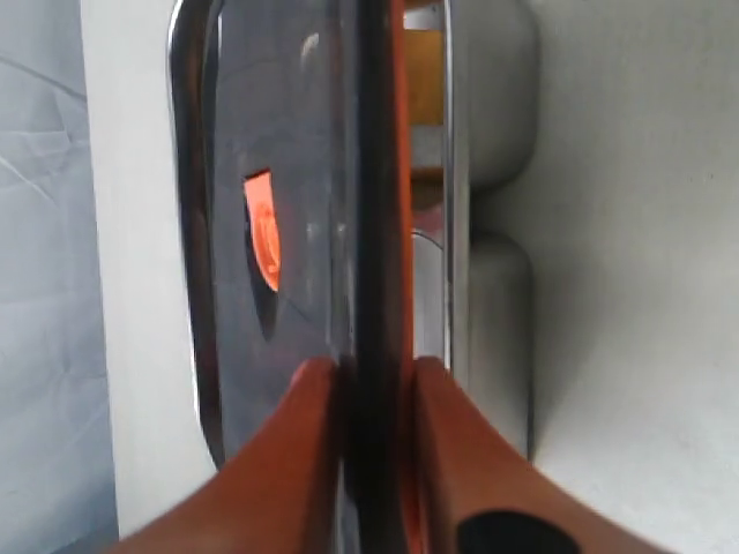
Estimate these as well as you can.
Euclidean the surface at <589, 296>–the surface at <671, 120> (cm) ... 5.6
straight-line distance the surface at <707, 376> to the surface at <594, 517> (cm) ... 11.6
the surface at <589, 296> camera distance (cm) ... 17.9
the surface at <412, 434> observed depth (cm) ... 10.3
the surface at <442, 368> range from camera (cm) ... 10.9
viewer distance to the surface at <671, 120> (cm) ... 15.6
